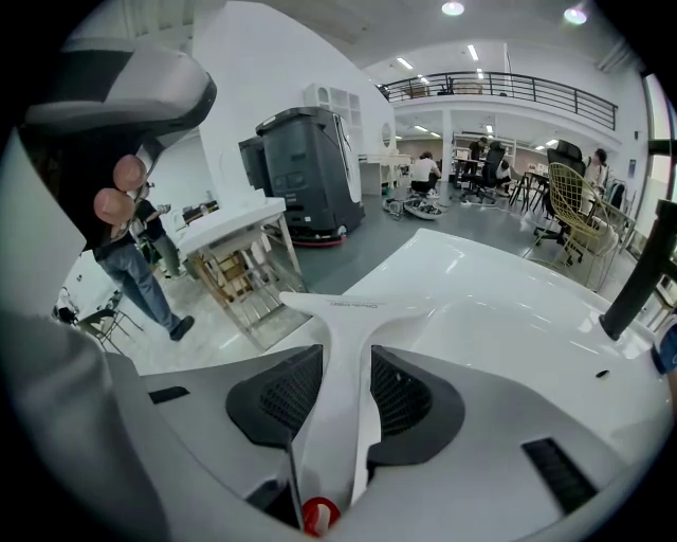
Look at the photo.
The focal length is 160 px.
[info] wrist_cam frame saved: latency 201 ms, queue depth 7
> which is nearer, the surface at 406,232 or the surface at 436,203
the surface at 406,232
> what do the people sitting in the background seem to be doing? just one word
working
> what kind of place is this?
an open office or workshop
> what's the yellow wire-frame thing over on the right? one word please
chair
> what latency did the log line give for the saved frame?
the log gives a latency of 201 ms.
